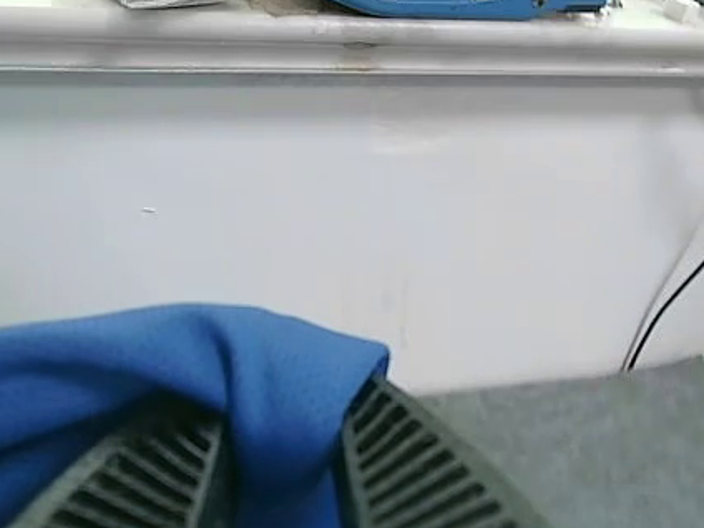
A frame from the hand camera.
Prompt: How far off is the spot at pixel (x=419, y=68) from whoever took this picture?
Response: 0.390m

Prompt: How far off is the spot at pixel (x=251, y=432) from whoever took this picture?
Response: 0.112m

Prompt: How far off is the spot at pixel (x=686, y=47) from whoever took this picture?
Response: 0.430m

